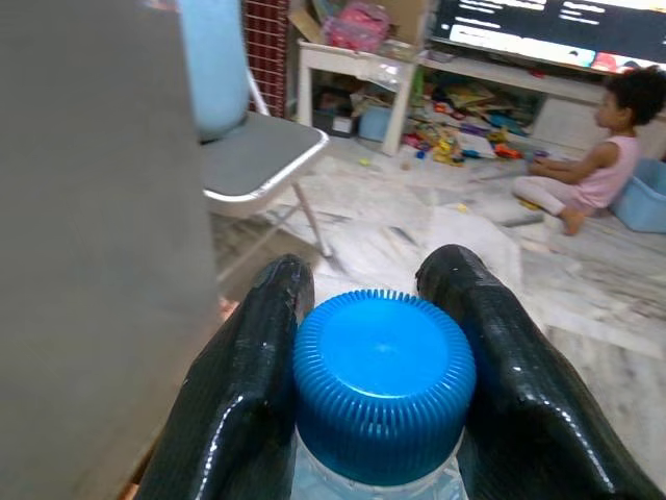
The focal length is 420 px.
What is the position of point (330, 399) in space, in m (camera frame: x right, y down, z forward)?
(0.000, 0.022, 0.061)

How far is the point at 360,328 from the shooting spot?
7.1cm

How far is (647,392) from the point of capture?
1054 mm

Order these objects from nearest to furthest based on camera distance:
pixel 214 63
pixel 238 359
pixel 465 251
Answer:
1. pixel 238 359
2. pixel 465 251
3. pixel 214 63

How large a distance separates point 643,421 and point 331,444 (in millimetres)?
1237

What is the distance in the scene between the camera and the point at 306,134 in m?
1.023

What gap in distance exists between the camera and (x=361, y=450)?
0.205 feet

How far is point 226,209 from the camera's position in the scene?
82.0cm

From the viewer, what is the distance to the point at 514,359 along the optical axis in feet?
0.199

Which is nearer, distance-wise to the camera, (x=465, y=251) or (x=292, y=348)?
(x=292, y=348)

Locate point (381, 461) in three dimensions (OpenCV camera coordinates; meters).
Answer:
(0.007, 0.032, 0.063)

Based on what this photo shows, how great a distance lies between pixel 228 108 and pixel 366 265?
0.605 metres

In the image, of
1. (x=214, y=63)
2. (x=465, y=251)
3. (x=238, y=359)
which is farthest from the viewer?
(x=214, y=63)

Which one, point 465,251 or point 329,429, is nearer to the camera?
point 329,429

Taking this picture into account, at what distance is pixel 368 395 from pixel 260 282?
0.109ft

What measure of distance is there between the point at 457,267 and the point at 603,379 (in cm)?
122.5

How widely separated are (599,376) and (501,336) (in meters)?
1.243

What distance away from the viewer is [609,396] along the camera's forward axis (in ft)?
3.386

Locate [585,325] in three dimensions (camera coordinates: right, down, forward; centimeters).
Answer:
(72.2, 22.7, 120.7)

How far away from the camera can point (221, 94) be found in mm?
940

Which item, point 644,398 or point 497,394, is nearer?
point 497,394

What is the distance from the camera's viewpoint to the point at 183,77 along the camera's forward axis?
1.643 feet

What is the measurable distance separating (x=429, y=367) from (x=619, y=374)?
1.291 meters
